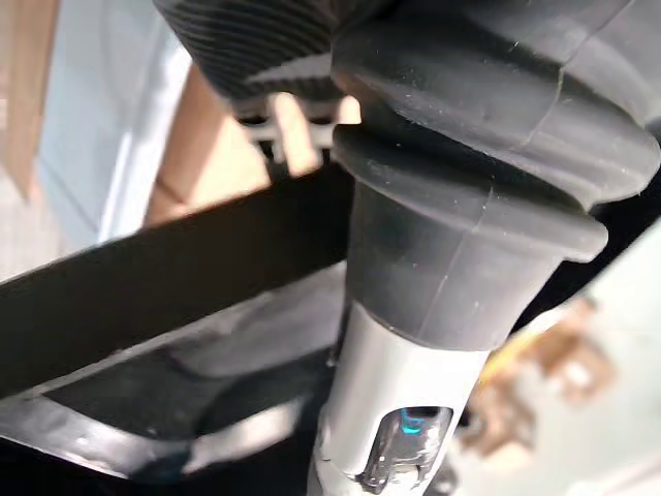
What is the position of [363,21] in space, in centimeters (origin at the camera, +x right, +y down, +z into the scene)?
(0.5, -4.6, 6.2)

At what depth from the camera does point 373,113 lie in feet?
0.220

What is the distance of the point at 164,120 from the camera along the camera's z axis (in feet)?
0.958

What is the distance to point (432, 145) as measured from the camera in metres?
0.066

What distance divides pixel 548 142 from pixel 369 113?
0.036m

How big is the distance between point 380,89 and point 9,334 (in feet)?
0.481

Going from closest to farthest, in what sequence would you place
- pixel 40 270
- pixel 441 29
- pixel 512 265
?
1. pixel 441 29
2. pixel 512 265
3. pixel 40 270

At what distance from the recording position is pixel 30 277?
12.5cm

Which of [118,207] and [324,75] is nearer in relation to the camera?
[324,75]

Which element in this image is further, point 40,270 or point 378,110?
point 40,270

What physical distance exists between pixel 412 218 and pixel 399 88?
0.105 feet

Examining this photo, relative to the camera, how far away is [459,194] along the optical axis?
0.073 meters

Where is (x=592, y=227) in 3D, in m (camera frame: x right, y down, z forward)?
(0.056, -0.007, 0.070)

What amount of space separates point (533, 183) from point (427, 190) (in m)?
0.022

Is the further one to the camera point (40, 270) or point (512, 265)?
point (40, 270)

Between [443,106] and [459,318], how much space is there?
7.3cm

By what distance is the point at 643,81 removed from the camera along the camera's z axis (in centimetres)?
6.1

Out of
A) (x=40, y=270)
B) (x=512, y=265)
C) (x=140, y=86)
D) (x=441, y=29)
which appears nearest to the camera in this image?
(x=441, y=29)

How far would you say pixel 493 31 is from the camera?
0.186 feet

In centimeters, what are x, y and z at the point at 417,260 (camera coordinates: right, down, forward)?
(2.4, 0.1, 9.7)

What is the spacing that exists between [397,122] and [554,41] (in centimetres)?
3.0

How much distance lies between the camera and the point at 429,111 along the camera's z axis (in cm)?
6.1

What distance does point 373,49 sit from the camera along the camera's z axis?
61mm
